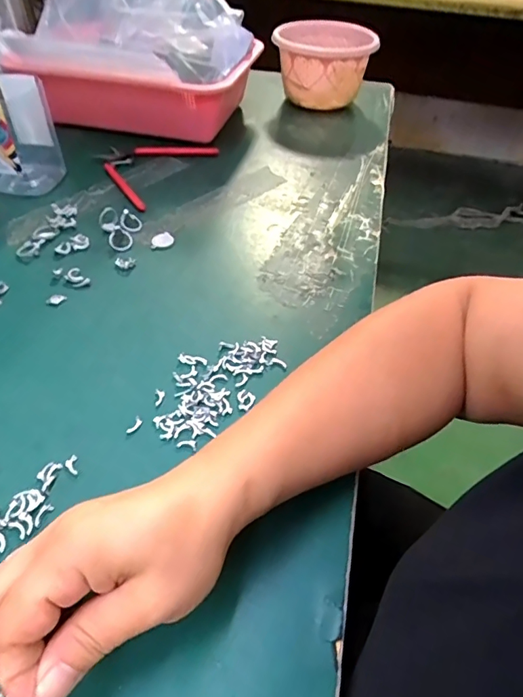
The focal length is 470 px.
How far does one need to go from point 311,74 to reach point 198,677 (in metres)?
0.674

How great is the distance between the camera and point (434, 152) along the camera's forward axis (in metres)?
2.405

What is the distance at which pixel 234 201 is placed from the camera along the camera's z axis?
0.524m

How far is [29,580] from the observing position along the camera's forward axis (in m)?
0.180

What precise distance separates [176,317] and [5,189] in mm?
287

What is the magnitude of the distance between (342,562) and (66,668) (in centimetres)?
14.3

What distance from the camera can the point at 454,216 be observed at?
1.897 metres

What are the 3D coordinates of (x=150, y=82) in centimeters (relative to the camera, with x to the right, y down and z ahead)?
(-12.3, -29.7, 52.6)

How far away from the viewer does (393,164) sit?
1767 mm

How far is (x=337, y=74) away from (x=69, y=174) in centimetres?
37.7

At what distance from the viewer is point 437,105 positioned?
207.0cm

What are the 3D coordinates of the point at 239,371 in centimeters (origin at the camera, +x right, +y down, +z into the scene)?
(-1.6, 1.7, 35.2)

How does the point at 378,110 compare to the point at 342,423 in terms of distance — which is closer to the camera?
the point at 342,423

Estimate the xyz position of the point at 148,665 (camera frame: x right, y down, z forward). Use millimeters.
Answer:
(-53, 150, 223)

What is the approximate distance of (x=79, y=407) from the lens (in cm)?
32.4

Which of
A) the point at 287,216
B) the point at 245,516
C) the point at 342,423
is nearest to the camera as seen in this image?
the point at 245,516

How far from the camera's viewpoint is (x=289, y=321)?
1.294 feet

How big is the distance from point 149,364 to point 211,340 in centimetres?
5.1

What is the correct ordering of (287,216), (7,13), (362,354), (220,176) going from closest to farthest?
(362,354) < (287,216) < (220,176) < (7,13)

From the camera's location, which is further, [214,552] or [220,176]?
[220,176]

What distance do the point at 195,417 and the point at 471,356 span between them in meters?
0.180

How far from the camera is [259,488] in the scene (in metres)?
0.229
